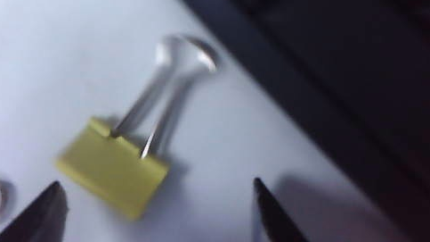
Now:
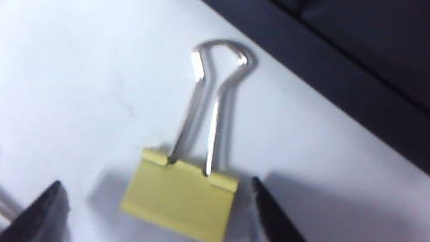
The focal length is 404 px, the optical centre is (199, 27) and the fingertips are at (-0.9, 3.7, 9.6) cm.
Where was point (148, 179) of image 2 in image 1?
[88, 146]
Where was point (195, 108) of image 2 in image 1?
[148, 93]
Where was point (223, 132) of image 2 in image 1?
[170, 121]
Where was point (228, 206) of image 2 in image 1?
[153, 188]
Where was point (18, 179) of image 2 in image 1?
out of view
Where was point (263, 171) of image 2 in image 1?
[197, 162]
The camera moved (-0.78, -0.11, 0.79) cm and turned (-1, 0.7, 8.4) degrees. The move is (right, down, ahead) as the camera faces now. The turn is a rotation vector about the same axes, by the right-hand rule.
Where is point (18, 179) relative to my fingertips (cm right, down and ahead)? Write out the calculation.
Match in image 1: out of view, so can't triangulate
Depth by eye ≈ 11.0 cm
Right of the camera = (x − centre x) × depth / focal length = (18 − 199) × 11.0 / 404 = -4.9 cm
Down from the camera = (y − centre y) × depth / focal length = (179 − 27) × 11.0 / 404 = 4.1 cm
From the fingertips = (right, down, depth) − fingertips = (-4.9, 4.1, 11.0) − (-0.9, 3.7, 9.6) = (-4.0, 0.4, 1.4) cm
Between the fingers? maybe
